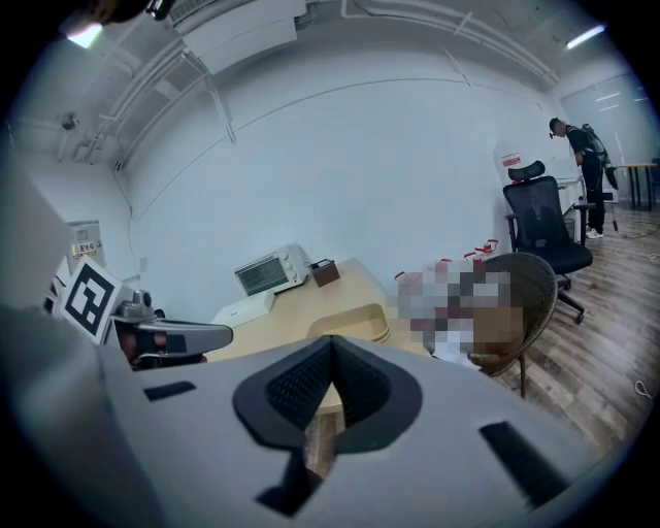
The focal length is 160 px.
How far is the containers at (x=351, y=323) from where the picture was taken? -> About 36.0 centimetres.
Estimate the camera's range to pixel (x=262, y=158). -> About 103.8 centimetres from the camera.
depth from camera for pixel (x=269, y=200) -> About 108.7 centimetres from the camera.
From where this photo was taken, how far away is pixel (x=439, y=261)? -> Close to 110.2 centimetres.
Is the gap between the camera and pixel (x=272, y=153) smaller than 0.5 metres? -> no
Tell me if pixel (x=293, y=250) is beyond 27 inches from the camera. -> yes
